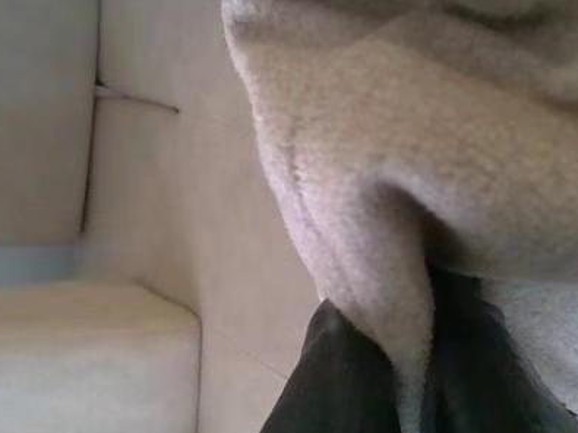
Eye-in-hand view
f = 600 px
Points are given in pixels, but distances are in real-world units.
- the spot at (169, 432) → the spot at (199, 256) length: 26.6 cm.
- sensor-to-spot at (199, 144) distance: 86.1 cm.
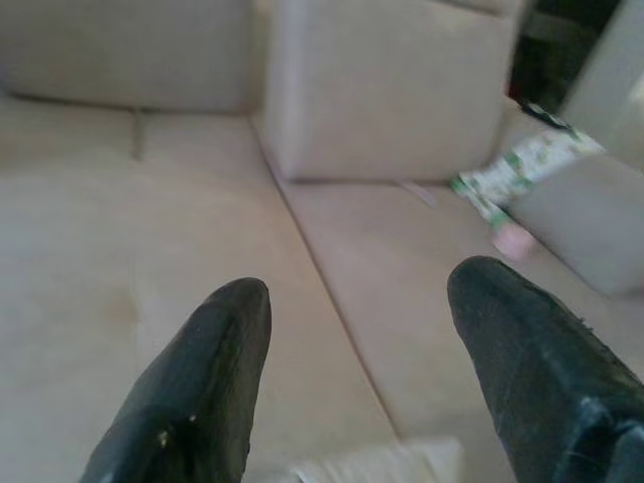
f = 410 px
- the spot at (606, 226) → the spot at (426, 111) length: 46.5 cm.
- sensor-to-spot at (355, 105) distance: 88.7 cm.
